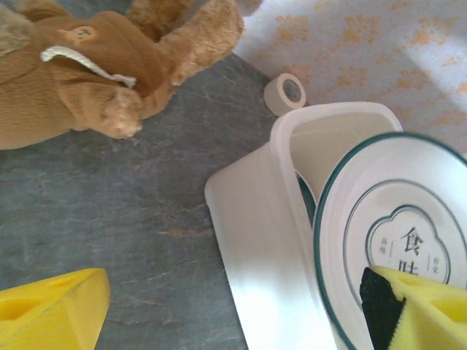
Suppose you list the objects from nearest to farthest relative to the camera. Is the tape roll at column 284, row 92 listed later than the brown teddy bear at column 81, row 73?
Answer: yes
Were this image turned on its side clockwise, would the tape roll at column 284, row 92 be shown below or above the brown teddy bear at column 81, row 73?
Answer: below
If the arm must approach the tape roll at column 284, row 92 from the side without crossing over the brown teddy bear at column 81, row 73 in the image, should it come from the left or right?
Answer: right
